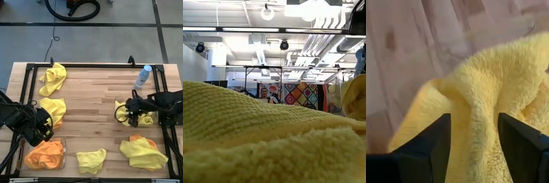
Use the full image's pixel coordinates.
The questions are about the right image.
Question: How far would I have to move to get from the surface at <446, 46> to the surface at <378, 103> in a straight line?
Answer: 13.0 centimetres

Question: How far would I have to move to get from the surface at <497, 30> to the surface at <381, 156> in a straight line?
Answer: 23.6 centimetres

Question: How far would I have to move to get from the surface at <384, 110> to the surface at <393, 60> in a straight line?
Answer: 7.7 centimetres

Question: From this vantage point, how far off is the surface at <440, 167>?
Answer: 7.5 centimetres

Question: Please report the distance between the lens and the surface at <446, 46>.
Answer: 24.3 centimetres

Question: What's the range from the camera to the surface at <378, 103>?
Answer: 24.4 centimetres

